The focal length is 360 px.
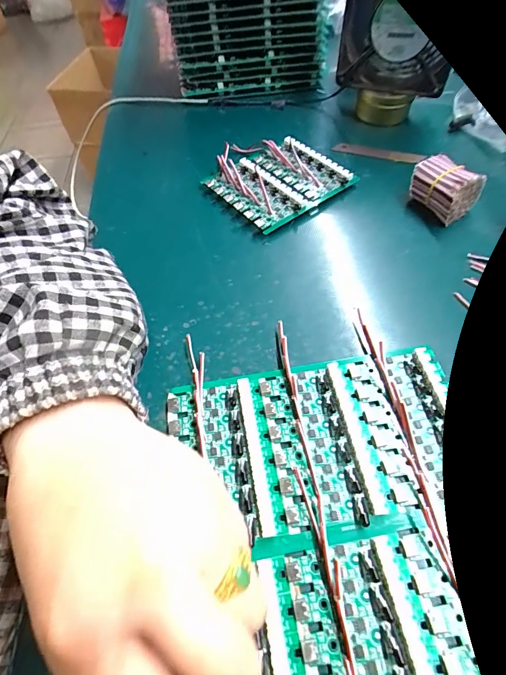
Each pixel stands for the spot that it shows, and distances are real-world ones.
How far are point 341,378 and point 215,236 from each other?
0.188m

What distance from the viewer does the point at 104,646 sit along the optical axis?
0.100 metres

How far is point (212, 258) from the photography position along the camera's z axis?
1.074ft

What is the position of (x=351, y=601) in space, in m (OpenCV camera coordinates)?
(0.050, 0.134, 0.182)

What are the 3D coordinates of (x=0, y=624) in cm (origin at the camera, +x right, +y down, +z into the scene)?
(-15.0, 17.0, 21.3)

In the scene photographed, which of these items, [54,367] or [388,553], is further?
[388,553]

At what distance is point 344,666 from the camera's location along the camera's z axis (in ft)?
0.554

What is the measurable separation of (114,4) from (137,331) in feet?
6.678

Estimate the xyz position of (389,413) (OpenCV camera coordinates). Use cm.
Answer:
(8.9, 4.9, 23.4)

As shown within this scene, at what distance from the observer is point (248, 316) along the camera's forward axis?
0.937ft

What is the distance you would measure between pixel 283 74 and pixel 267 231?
0.849 feet

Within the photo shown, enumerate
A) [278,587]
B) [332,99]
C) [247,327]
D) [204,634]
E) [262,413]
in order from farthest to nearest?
1. [332,99]
2. [247,327]
3. [262,413]
4. [278,587]
5. [204,634]

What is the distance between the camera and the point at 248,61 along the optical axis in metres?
0.441

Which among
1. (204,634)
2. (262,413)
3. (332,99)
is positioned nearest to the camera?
(204,634)

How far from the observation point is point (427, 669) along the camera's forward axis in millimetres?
165

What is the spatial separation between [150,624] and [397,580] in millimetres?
135

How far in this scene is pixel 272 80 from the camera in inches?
17.95

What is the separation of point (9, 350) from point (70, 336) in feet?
0.082

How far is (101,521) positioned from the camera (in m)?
0.121

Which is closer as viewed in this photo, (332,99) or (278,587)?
(278,587)

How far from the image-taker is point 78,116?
1.255 m

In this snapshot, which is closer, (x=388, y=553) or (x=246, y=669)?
(x=246, y=669)
